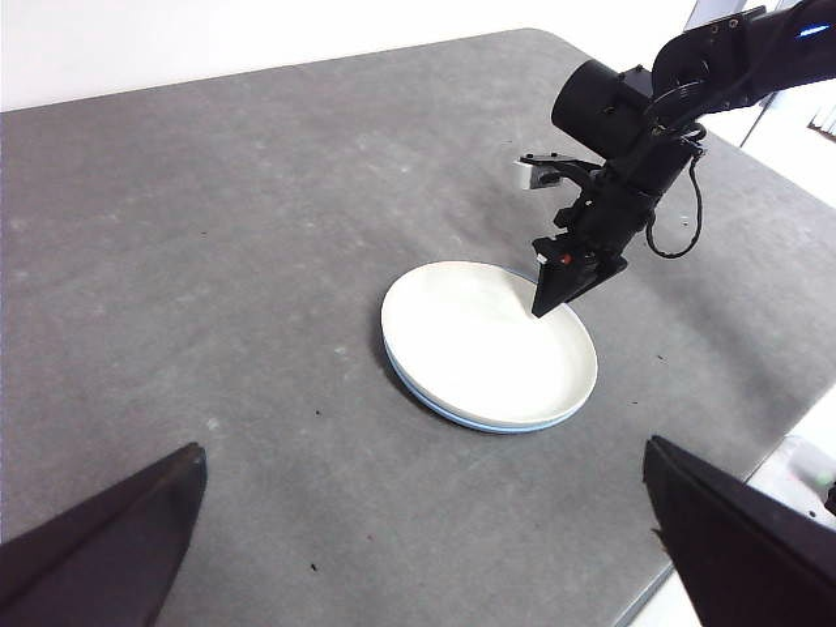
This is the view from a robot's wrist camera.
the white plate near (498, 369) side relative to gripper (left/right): right
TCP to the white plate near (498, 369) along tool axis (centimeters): 38.3
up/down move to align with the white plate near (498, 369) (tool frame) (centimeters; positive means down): 16.5
